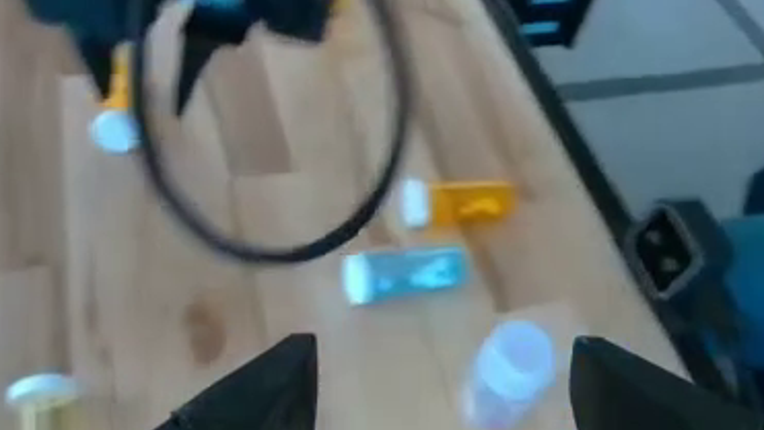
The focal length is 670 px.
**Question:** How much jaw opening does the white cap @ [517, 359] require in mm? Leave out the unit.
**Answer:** 34

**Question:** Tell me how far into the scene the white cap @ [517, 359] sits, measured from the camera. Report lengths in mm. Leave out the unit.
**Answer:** 288

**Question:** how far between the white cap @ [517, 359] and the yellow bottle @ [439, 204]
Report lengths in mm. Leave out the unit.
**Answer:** 134

